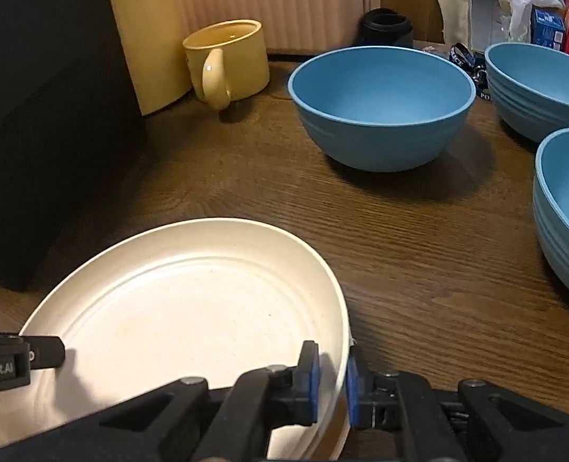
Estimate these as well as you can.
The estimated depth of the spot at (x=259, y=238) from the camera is 20.6 cm.
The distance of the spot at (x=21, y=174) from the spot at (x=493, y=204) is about 39.5 cm.
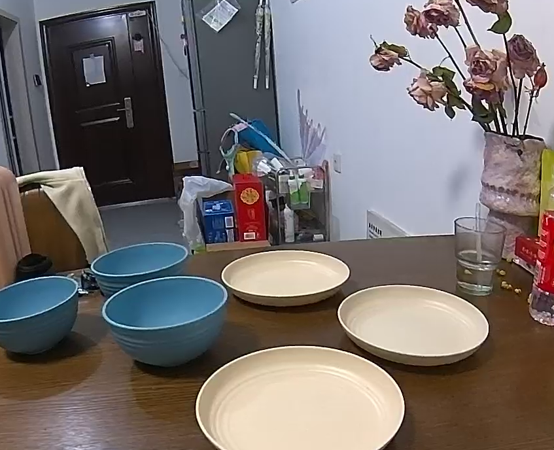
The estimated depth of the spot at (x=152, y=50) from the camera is 463.8 cm.
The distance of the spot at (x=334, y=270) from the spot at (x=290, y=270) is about 7.9 cm.
